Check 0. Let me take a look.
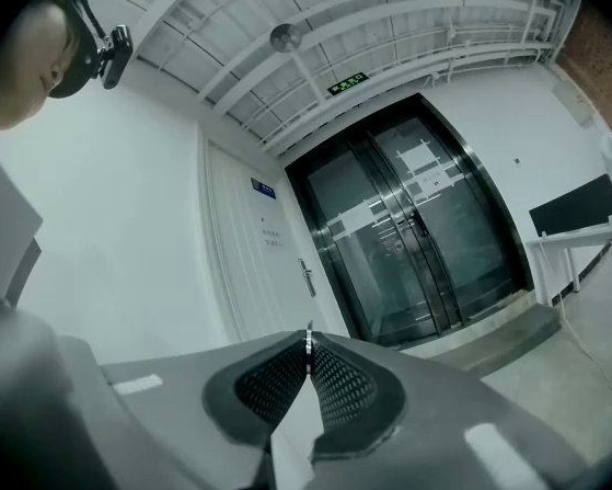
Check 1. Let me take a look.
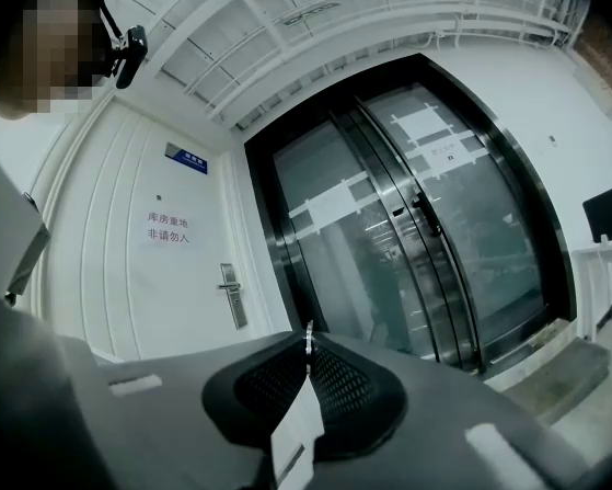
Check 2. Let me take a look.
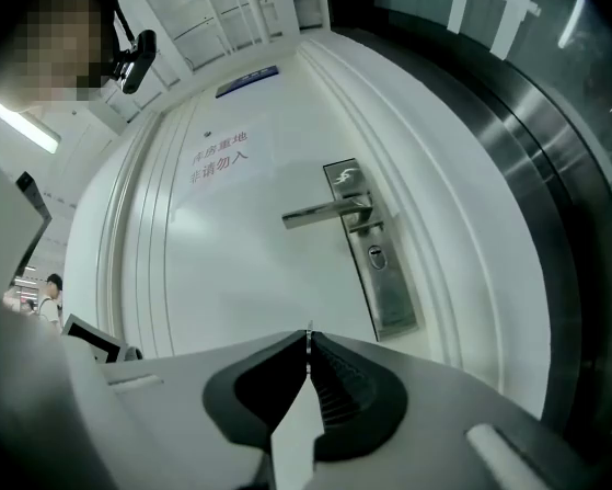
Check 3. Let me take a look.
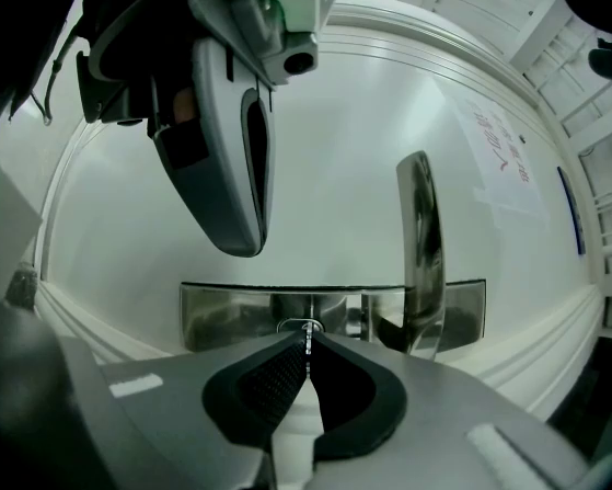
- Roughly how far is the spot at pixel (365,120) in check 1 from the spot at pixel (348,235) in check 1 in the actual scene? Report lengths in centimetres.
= 89
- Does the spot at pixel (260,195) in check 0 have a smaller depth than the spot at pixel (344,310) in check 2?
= No.
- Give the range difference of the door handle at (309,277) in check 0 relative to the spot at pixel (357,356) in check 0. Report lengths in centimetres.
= 126
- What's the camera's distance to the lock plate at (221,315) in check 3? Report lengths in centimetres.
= 14
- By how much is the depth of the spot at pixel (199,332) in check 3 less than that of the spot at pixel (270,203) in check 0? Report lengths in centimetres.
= 122
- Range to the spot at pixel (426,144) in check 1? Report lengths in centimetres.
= 83
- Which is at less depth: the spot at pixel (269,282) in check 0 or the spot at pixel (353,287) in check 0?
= spot at pixel (269,282) in check 0
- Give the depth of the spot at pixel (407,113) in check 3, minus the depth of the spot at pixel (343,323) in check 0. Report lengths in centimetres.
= -125
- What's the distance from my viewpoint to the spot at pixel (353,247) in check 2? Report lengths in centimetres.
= 26
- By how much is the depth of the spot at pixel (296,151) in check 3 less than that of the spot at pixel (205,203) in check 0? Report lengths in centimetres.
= 53
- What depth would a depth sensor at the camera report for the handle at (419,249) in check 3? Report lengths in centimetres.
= 8
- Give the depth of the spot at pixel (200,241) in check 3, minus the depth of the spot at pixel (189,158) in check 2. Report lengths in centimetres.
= -27
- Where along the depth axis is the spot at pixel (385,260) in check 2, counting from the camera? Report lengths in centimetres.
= 24
